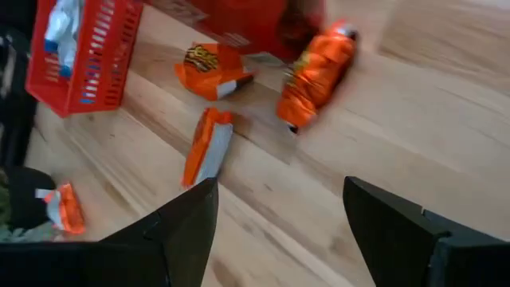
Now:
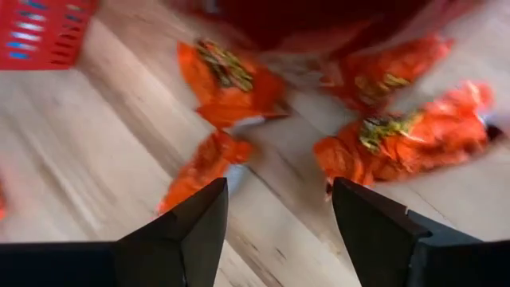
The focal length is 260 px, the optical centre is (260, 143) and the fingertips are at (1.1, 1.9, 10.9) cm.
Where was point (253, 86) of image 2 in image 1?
[218, 60]
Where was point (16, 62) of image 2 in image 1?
[85, 106]
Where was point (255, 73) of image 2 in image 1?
[217, 51]
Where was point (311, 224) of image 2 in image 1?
[287, 159]
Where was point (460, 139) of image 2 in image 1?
[337, 50]
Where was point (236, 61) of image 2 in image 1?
[206, 52]
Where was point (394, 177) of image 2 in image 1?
[324, 100]
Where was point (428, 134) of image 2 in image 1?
[320, 57]
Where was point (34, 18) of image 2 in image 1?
[95, 76]
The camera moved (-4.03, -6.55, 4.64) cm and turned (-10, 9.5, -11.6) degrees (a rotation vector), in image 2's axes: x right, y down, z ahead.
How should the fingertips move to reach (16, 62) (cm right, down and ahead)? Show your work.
In image 1: (85, 106)
Lens distortion: small
Without the rotation = (85, 106) rotated by (10, -9.5, 11.6) degrees = (20, 2)
Shift in y = 2 - 62 = -60 px
Pixels from centre = 2 - 143 = -141 px
Depth = (focal length * move down - pixels from centre * move ahead) / shift = (260 * (-6.55) - (-141) * 4.64) / (-60) = (-1703 - (-654.24)) / (-60) = -1048.76 / (-60) = 17.5 cm
Right of the camera: about -16.7 cm
Down from the camera: about -5.5 cm
Offset = (right, down, depth) - fingertips = (-16.7, -5.5, 17.5) - (1.1, 1.9, 10.9) = (-17.8, -7.4, 6.6) cm
If I closed now, would that point be between the fingertips? no
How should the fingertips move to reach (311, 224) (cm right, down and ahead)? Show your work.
In image 1: (287, 159)
Lens distortion: small
Without the rotation = (287, 159) rotated by (10, -9.5, 11.6) degrees = (245, 114)
Shift in y = 114 - 224 = -110 px
Pixels from centre = 114 - 143 = -29 px
Depth = (focal length * move down - pixels from centre * move ahead) / shift = (260 * (-6.55) - (-29) * 4.64) / (-110) = (-1703 - (-134.56)) / (-110) = -1568.44 / (-110) = 14.3 cm
Right of the camera = (x - centre x) * depth / focal length = (311 - 260) * 14.3 / 260 = 2.8 cm
Down from the camera = (y - centre y) * depth / focal length = (224 - 143) * 14.3 / 260 = 4.5 cm
Offset = (right, down, depth) - fingertips = (2.8, 4.5, 14.3) - (1.1, 1.9, 10.9) = (1.7, 2.6, 3.4) cm
If I closed now, would that point be between the fingertips? no
